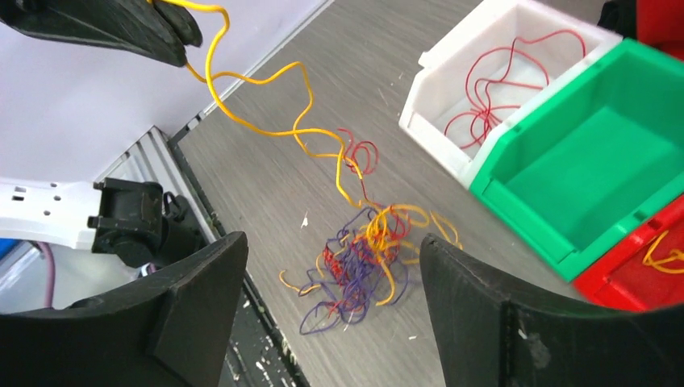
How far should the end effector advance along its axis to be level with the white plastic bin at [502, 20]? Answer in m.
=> 0.306 meters
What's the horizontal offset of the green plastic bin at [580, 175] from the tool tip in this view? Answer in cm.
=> right by 24.5 centimeters
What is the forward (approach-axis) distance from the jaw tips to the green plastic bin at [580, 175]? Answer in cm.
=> 15.5 centimeters
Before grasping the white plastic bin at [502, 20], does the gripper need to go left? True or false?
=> false
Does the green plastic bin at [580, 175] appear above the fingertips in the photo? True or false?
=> true
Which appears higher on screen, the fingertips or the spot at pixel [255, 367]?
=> the fingertips
